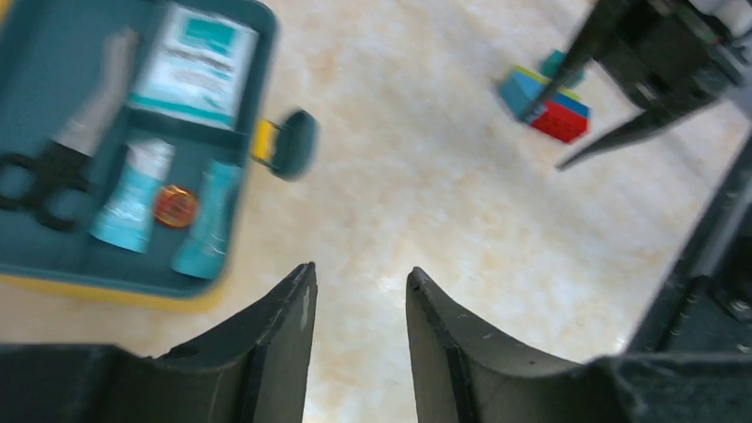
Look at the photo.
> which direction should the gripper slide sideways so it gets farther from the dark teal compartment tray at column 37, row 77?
right
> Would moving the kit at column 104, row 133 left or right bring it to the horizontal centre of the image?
right
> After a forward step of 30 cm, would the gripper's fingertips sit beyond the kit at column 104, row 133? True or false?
True.
